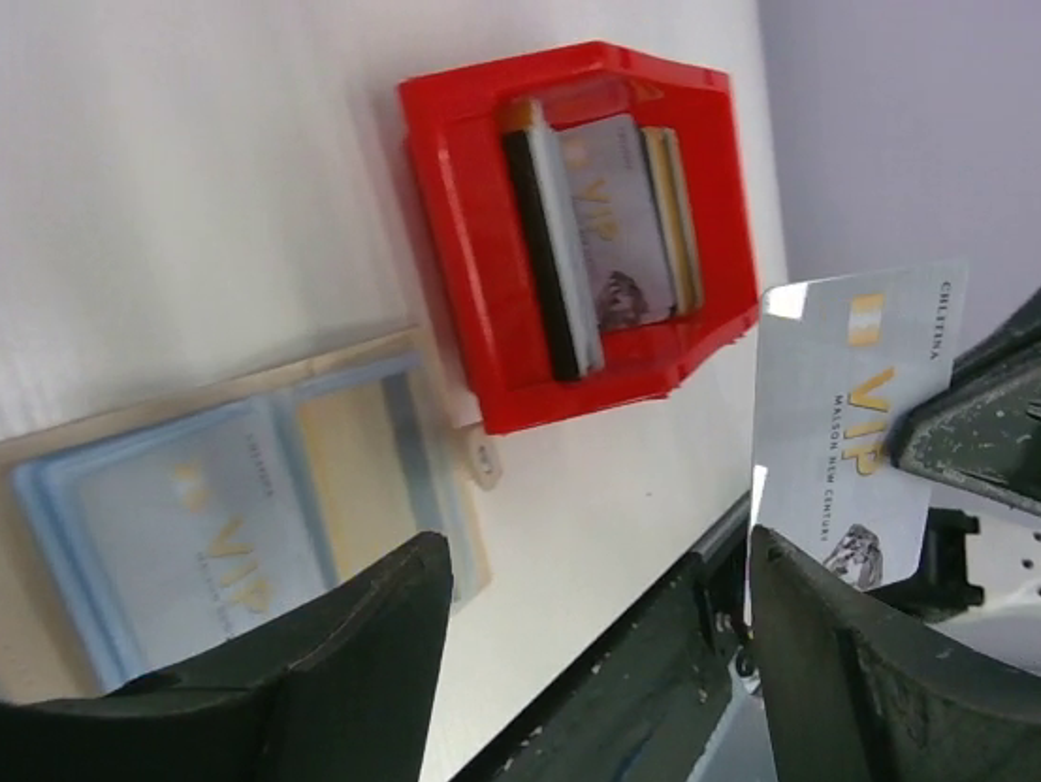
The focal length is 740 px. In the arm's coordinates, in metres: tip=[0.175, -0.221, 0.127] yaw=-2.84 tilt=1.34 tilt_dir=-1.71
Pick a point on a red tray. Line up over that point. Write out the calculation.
Red tray: pixel (584, 83)
Going straight down, the gripper lands at: (269, 561)
Offset right in the picture: about 0.058 m
Offset up in the picture: about 0.164 m
Picture right, in the arm's axes = (cos(yaw), sin(yaw)) = (cos(-2.84), sin(-2.84)) = (-0.955, -0.297)
Picture up, in the arm's axes = (-sin(yaw), cos(yaw)) = (0.297, -0.955)
Move = offset right * picture right + offset up * picture up = 0.058 * (-0.955, -0.297) + 0.164 * (0.297, -0.955) = (-0.007, -0.174) m
New position = tip + move = (0.175, -0.221) + (-0.007, -0.174) = (0.168, -0.395) m
Length of the move = sqrt((-0.007)^2 + (-0.174)^2) = 0.174 m
Lined up already (within 0.02 m)? 0.174 >= 0.02, so no
